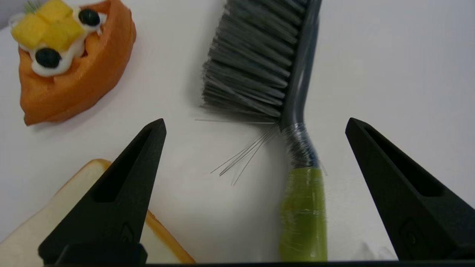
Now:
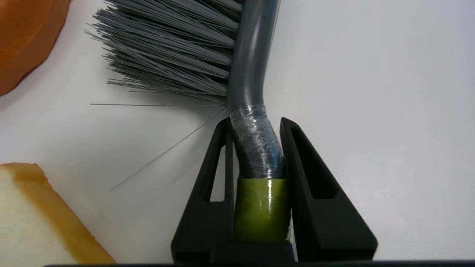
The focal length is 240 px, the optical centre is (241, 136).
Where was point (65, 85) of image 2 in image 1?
[130, 104]
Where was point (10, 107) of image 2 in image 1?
[89, 120]
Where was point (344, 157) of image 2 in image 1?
[339, 160]
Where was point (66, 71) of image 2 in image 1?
[130, 94]
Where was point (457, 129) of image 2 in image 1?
[421, 140]
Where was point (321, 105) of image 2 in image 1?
[321, 122]
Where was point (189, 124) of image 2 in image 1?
[224, 135]
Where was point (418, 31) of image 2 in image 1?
[392, 69]
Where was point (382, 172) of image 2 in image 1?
hidden
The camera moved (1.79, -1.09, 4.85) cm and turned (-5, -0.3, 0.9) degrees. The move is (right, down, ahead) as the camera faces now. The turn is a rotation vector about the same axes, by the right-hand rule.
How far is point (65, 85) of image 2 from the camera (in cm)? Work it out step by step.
Same point in image 1: (130, 104)
Lens distortion: small
With the camera's turn undone = (130, 104) rotated by (5, 0.3, -0.9) degrees = (129, 84)
Shift in x = 129 − 65 = 64 px
Pixels from centre = 129 − 241 = -112 px
Depth = (focal length × move right − pixels from centre × move ahead) ÷ shift = (240 × 1.79 − (-112) × 4.85) ÷ 64 = (429.6 − (-543.2)) ÷ 64 = 972.8 ÷ 64 = 15.2 cm
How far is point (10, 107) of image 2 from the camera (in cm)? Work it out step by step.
Same point in image 1: (89, 120)
Lens distortion: small
With the camera's turn undone = (89, 120) rotated by (5, 0.3, -0.9) degrees = (89, 101)
Shift in x = 89 − 10 = 79 px
Pixels from centre = 89 − 241 = -152 px
Depth = (focal length × move right − pixels from centre × move ahead) ÷ shift = (240 × 1.79 − (-152) × 4.85) ÷ 79 = (429.6 − (-737.2)) ÷ 79 = 1166.8 ÷ 79 = 14.8 cm
